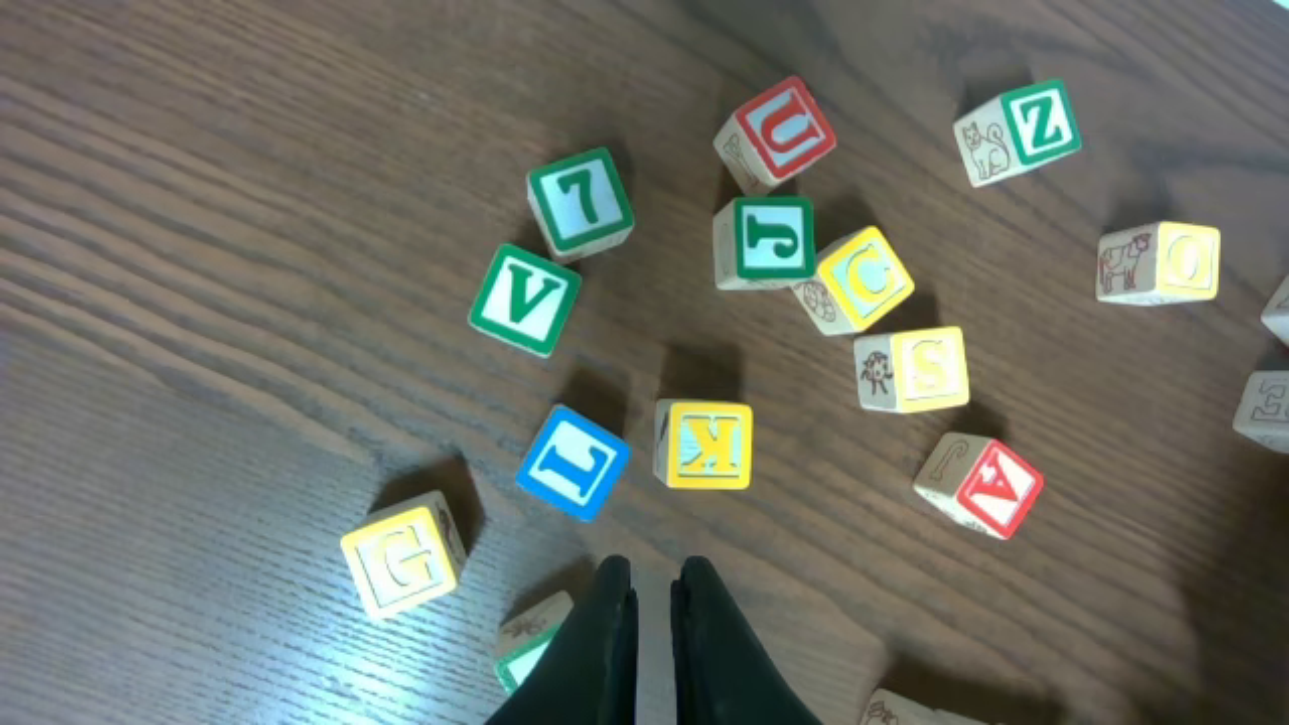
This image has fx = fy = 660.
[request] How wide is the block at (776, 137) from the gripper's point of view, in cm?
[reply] Looks like 3.9 centimeters.
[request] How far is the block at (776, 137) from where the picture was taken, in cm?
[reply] I'd estimate 23.6 centimeters.
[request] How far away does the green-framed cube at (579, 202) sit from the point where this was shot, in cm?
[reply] I'd estimate 22.4 centimeters.
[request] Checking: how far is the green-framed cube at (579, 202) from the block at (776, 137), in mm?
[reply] They're about 76 millimeters apart.
